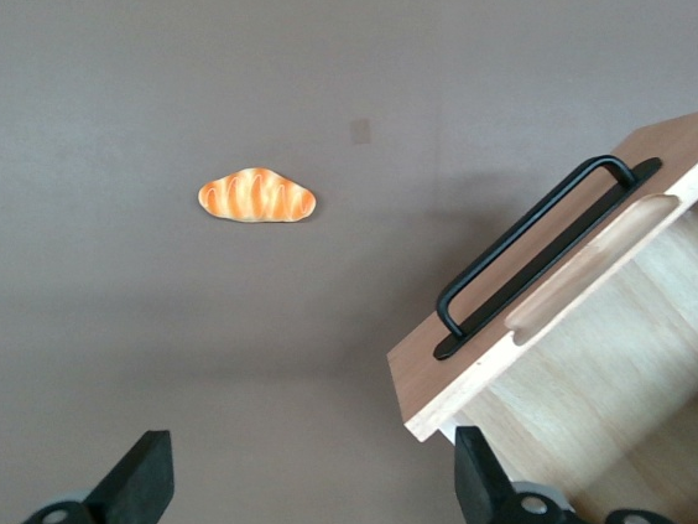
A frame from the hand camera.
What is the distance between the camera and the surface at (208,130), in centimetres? 57.6 centimetres
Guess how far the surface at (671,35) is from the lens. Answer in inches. 22.3 inches
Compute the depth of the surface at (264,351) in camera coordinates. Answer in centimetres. 61.0 centimetres
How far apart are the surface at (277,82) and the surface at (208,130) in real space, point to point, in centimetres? 10.1 centimetres
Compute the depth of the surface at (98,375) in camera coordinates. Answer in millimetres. 612 millimetres
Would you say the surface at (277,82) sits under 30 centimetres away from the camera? No
